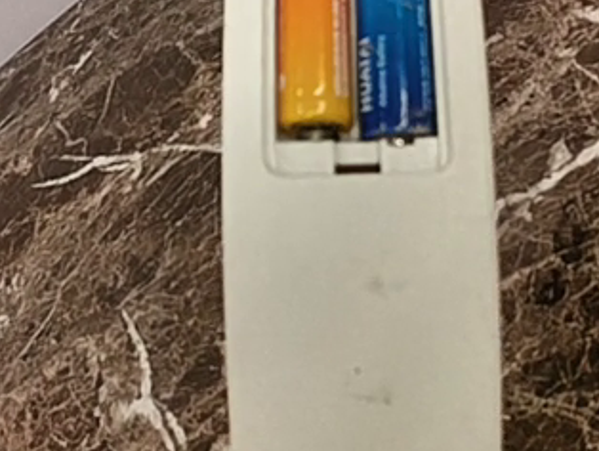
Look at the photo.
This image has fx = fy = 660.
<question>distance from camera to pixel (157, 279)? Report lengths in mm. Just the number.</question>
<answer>270</answer>
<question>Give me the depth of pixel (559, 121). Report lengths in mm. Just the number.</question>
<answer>226</answer>
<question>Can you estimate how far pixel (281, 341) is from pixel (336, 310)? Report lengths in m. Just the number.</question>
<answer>0.008</answer>
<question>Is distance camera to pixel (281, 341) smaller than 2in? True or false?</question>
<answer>False.</answer>
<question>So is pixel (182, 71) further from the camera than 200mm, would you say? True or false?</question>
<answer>True.</answer>
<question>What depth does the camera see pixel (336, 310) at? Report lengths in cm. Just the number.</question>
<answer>8.0</answer>
